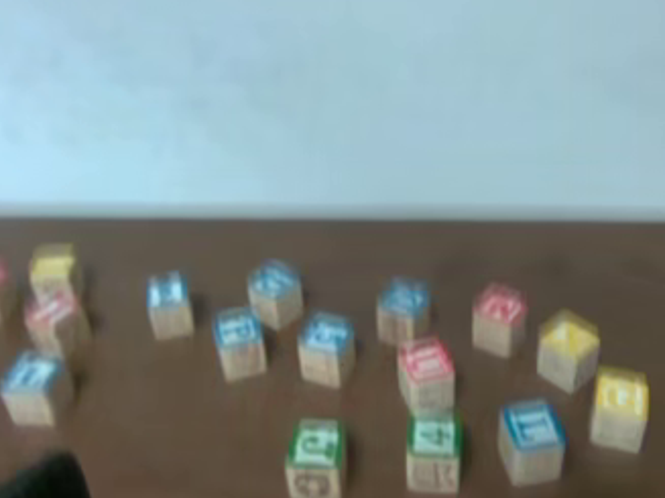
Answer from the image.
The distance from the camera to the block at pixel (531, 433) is 381 millimetres.
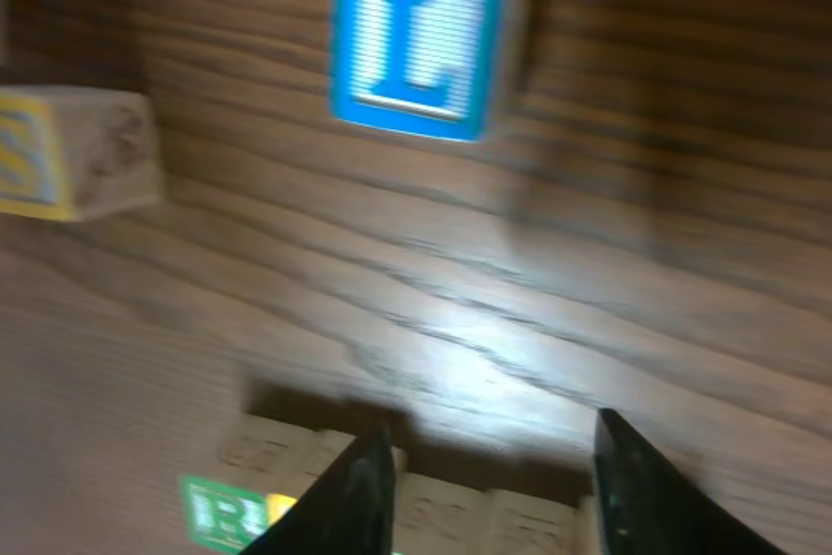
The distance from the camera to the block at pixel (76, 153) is 123 millimetres.
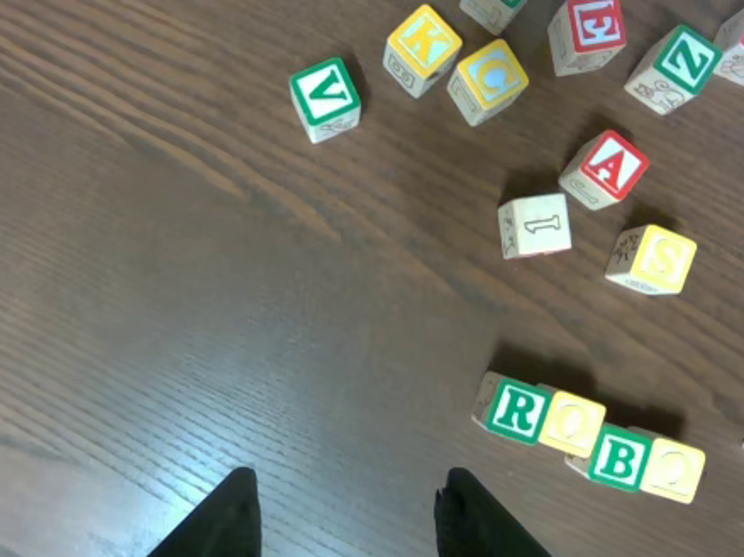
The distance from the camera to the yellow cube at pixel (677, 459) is 295 millimetres.
